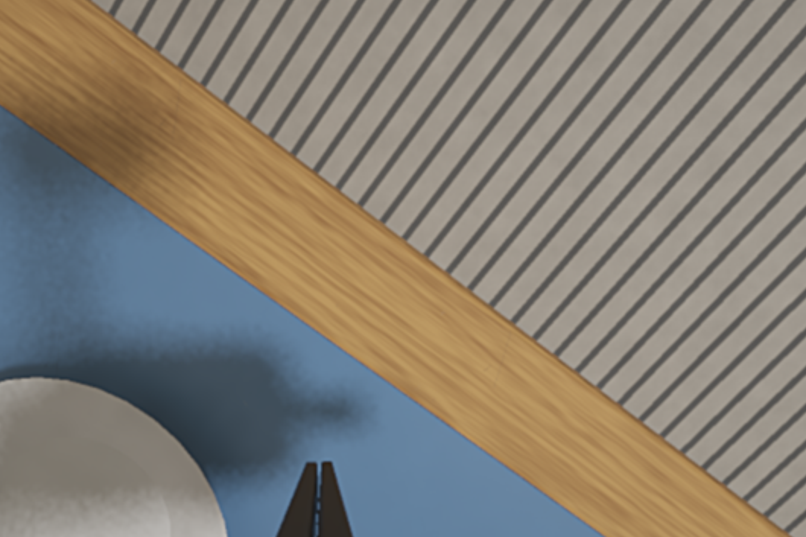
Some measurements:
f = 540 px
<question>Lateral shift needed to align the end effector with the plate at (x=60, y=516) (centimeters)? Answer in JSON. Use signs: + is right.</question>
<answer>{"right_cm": -12.8}</answer>
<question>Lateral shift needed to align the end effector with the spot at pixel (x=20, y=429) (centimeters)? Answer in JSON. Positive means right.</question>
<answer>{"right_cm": -13.9}</answer>
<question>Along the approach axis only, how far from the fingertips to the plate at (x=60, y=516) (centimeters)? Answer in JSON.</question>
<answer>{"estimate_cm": 7.1}</answer>
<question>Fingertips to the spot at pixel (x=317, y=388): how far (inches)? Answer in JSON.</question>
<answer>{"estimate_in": 2.8}</answer>
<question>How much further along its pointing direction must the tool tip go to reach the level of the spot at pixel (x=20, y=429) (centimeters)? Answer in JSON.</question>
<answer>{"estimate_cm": 7.4}</answer>
